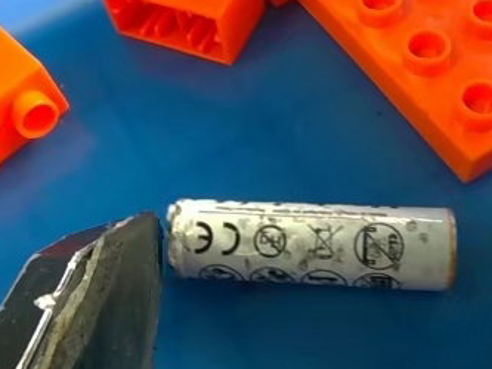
The single battery: how wide? Reply in plain English.
The breadth of the single battery is about 0.013 m.
How far does the single battery extend at its longest? Reply in plain English.
Judging from the image, the single battery is about 0.046 m long.
How far back from the lens is the single battery? Reply in plain English.
The single battery appears at a camera distance of 0.093 m.
